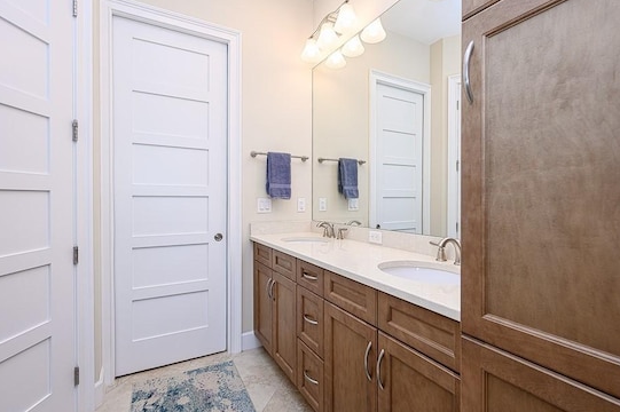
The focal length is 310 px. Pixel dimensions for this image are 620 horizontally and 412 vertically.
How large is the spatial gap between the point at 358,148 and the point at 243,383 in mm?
1717

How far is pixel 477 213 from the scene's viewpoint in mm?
752

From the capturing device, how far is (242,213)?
7.85ft

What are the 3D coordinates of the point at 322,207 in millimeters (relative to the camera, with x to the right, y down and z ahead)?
(108, 11, 2564)

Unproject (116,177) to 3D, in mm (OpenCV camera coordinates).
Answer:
(-1238, -183, 2032)

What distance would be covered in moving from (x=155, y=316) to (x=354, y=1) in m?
2.59

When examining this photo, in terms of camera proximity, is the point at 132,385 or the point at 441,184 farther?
the point at 132,385

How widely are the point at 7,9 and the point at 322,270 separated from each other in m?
1.71

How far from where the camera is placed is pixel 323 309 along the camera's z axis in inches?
57.3

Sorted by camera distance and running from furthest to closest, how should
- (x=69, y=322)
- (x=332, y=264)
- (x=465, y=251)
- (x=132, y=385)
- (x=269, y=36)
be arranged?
(x=269, y=36) > (x=132, y=385) > (x=69, y=322) > (x=332, y=264) > (x=465, y=251)

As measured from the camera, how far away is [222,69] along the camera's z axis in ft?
7.68

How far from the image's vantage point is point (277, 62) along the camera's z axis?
8.23 feet

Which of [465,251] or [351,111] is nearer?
[465,251]

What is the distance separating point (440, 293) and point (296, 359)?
106 cm

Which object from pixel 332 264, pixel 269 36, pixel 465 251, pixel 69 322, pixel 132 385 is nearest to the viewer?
pixel 465 251

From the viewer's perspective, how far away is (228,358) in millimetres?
2294

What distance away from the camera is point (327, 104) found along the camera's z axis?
8.19ft

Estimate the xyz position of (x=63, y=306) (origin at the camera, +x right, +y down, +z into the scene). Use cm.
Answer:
(-122, 50, 160)

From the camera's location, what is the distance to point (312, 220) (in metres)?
2.65

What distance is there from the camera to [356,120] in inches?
87.8

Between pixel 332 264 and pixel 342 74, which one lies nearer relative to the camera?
pixel 332 264

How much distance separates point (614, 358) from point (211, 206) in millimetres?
2202

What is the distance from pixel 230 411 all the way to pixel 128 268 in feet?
3.61
